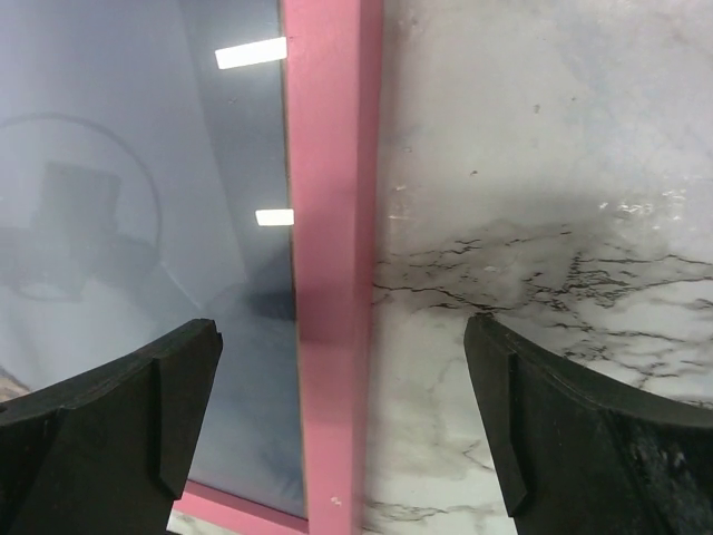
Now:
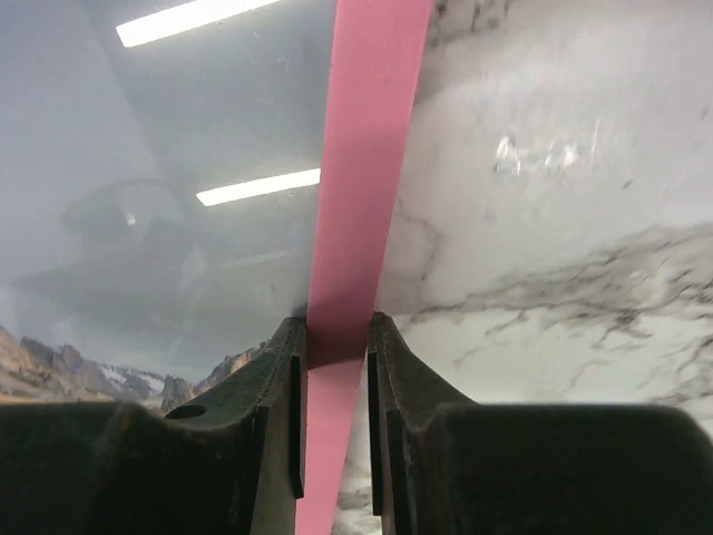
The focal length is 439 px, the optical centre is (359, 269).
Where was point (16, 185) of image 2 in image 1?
out of view
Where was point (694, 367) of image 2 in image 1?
hidden
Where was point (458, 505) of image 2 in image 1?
on the gripper
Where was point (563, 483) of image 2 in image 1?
on the gripper
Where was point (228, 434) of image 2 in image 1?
on the gripper
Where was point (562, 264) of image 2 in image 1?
[421, 248]
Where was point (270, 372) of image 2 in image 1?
on the gripper
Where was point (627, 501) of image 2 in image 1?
on the gripper
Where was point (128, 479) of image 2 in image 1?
on the gripper
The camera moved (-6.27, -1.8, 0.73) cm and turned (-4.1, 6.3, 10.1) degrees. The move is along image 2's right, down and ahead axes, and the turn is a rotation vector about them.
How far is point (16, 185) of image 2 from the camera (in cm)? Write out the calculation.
Same point in image 1: out of view, so can't triangulate
Depth ≈ 14.8 cm
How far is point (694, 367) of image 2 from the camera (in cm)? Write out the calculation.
Same point in image 1: hidden, so can't triangulate
Depth ≈ 15.3 cm
